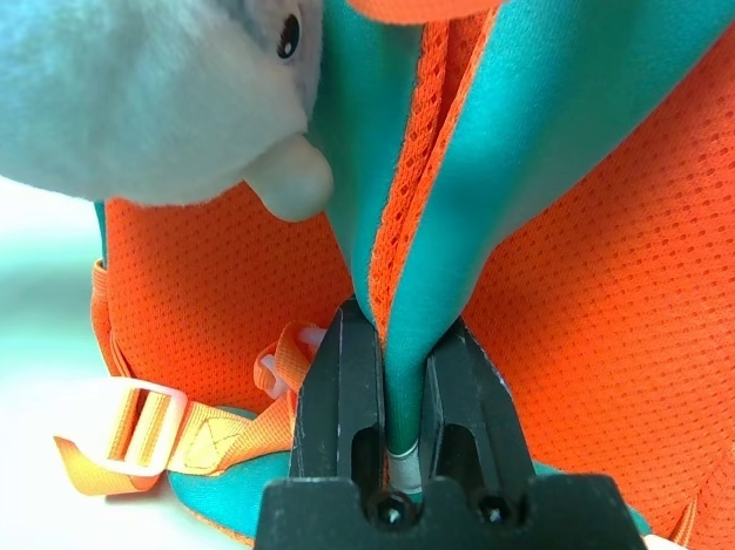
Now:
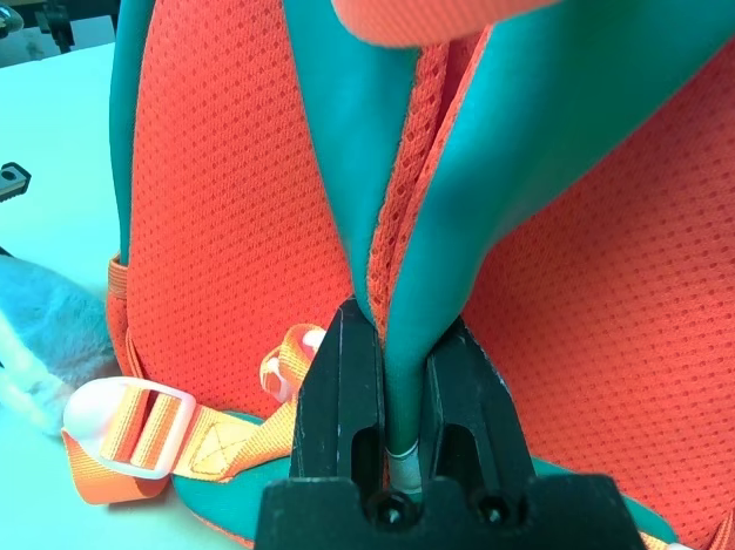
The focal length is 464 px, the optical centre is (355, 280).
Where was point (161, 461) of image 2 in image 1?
[155, 458]
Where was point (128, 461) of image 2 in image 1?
[122, 459]
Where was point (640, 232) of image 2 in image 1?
[615, 232]
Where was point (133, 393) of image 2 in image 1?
[124, 393]
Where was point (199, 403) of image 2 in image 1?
[191, 400]
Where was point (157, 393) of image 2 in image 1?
[148, 391]
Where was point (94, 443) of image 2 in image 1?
[88, 444]
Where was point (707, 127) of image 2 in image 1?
[677, 130]
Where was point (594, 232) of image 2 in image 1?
[571, 232]
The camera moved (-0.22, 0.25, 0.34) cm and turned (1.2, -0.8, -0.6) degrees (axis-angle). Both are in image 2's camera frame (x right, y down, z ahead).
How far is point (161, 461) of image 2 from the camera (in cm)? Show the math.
Match in image 1: (155, 458)
Lens distortion: small
Corrected for the turn = (155, 458) rotated by (-1.2, 0.8, 0.6) degrees = (159, 466)
Shift in y = 466 − 461 = 5 px, too small to triangulate
Depth by eye ≈ 16.2 cm
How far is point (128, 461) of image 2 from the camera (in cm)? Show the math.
Match in image 1: (122, 459)
Lens distortion: small
Corrected for the turn = (122, 459) rotated by (-1.2, 0.8, 0.6) degrees = (126, 467)
Shift in y = 467 − 461 = 6 px, too small to triangulate
Depth by eye ≈ 16.3 cm
